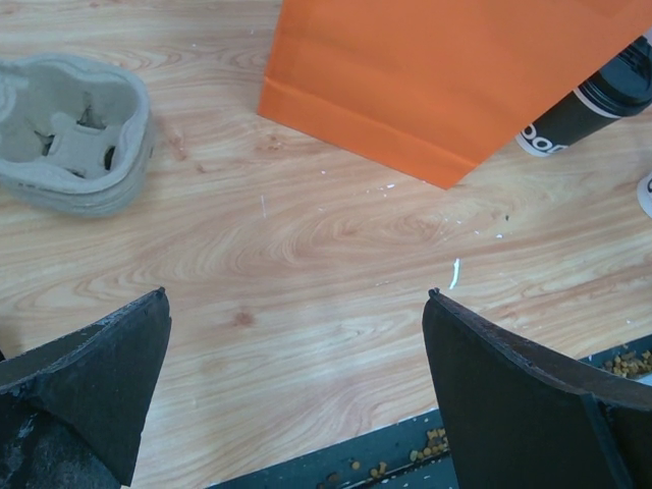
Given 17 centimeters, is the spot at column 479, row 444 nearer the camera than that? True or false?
True.
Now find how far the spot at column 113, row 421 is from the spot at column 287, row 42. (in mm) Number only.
310
